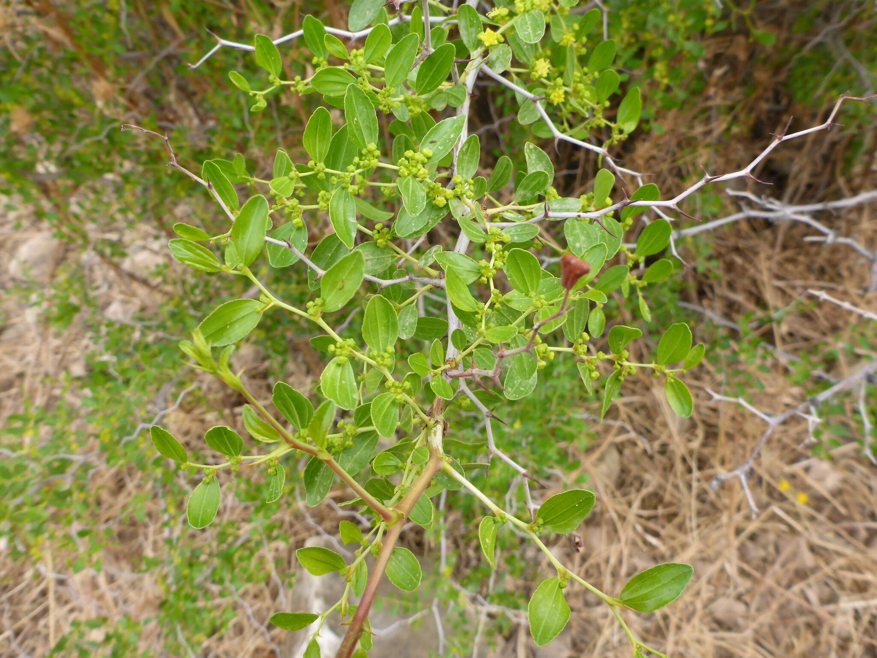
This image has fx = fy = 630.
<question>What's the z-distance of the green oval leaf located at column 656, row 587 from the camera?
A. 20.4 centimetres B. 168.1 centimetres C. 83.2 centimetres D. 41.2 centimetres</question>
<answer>A</answer>
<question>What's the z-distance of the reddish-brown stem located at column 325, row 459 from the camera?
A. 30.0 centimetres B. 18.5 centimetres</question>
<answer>B</answer>
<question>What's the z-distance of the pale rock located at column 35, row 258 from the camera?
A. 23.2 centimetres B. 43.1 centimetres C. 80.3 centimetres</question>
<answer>C</answer>
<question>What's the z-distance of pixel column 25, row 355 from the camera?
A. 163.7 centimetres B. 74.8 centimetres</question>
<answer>B</answer>
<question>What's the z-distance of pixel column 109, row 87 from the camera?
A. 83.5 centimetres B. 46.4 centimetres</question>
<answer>B</answer>
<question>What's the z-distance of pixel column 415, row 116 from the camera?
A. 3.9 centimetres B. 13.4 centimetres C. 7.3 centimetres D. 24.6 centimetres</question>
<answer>D</answer>
